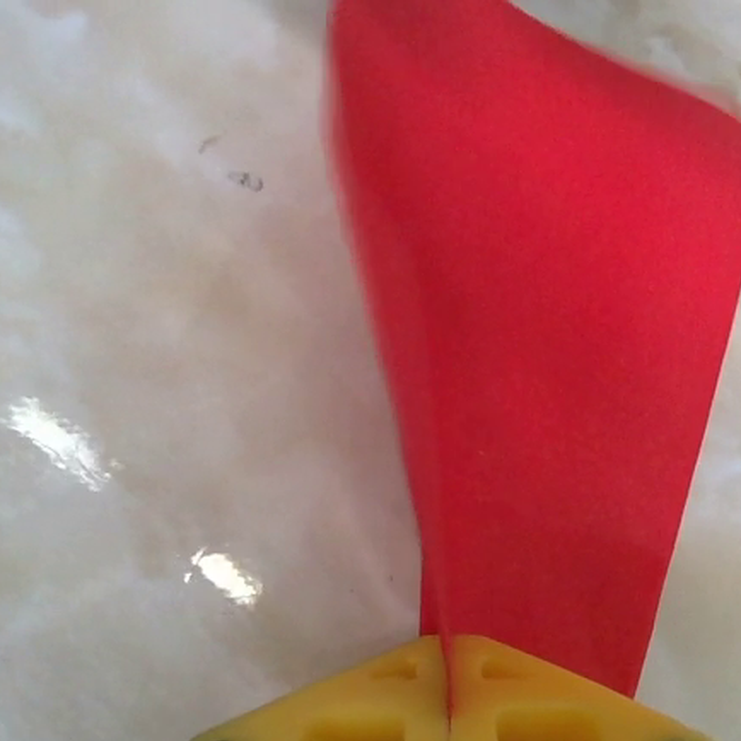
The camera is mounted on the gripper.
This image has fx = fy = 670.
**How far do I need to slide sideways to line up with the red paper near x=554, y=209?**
19 millimetres right

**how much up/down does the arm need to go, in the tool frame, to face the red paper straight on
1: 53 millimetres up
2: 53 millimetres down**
1

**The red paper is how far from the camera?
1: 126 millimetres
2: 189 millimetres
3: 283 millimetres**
1

